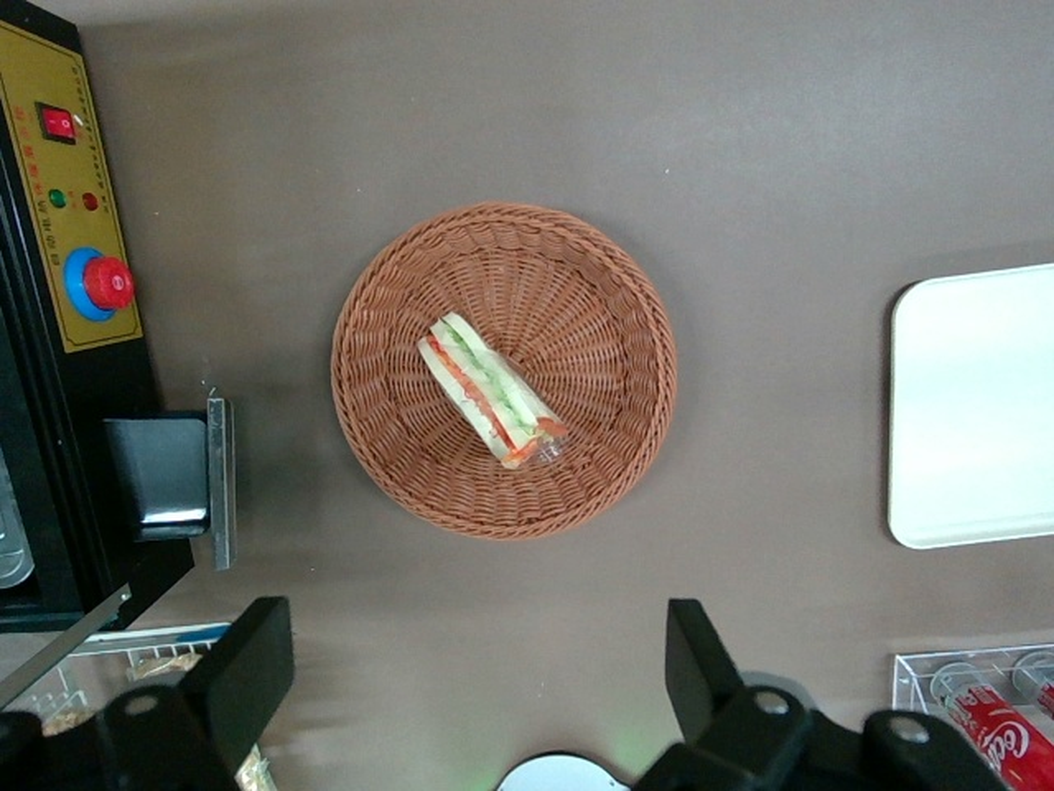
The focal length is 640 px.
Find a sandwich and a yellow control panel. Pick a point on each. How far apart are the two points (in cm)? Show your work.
Sandwich: at (493, 389), depth ≈ 50.5 cm
Yellow control panel: at (66, 200), depth ≈ 48.6 cm
Offset in the image plane ≈ 35.7 cm
Depth offset = 50.5 − 48.6 = 1.9 cm
Distance = √(offset in the image plane² + depth offset²) = √(35.7² + 1.9²) = 35.8 cm
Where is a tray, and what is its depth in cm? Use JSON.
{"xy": [977, 407], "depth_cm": 59.3}
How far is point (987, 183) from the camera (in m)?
0.541
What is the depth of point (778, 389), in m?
0.595
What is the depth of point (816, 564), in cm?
64.5
